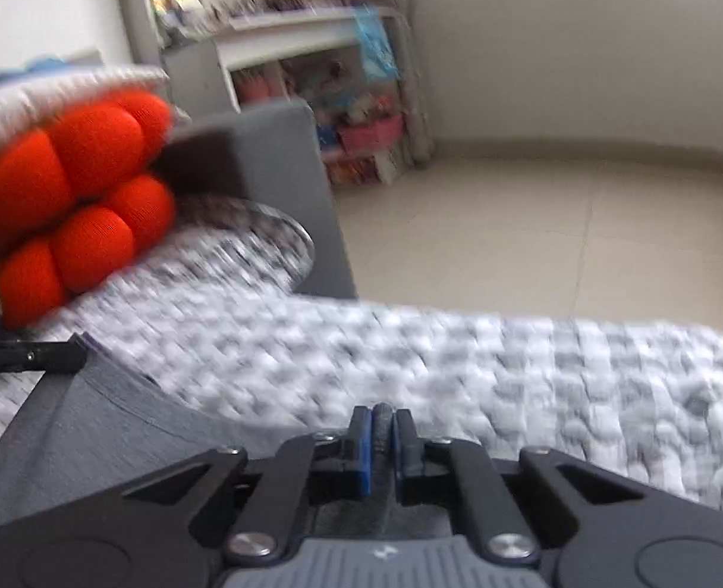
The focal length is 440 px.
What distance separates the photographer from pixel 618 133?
154.4 cm

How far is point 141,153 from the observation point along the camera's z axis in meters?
0.550

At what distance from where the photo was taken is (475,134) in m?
1.881

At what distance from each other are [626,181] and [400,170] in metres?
0.976

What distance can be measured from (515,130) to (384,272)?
1.050 m

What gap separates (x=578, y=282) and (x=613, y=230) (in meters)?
0.305

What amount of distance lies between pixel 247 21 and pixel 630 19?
1428 mm

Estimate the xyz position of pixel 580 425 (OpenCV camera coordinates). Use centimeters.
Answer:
(10.4, 6.2, 18.5)

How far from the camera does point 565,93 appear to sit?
5.172 feet

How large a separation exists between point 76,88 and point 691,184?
1.831 metres

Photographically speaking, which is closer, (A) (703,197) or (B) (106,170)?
(B) (106,170)

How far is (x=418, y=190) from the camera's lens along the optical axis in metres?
1.709

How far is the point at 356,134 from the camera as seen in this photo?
175.5 centimetres

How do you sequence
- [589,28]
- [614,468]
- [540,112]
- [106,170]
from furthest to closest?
[540,112] > [589,28] > [106,170] > [614,468]

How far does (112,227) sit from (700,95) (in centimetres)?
197.5

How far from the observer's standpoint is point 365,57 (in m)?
1.483

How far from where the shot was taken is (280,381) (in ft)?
0.897

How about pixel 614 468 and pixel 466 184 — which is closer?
pixel 614 468

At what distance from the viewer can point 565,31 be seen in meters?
1.425

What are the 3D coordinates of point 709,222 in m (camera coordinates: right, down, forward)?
(1.080, -0.236, 1.053)

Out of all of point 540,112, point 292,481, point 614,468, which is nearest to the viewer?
point 292,481

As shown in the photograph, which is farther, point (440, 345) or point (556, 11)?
point (556, 11)

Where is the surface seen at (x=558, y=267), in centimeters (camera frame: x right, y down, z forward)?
(50.3, -7.1, 105.6)
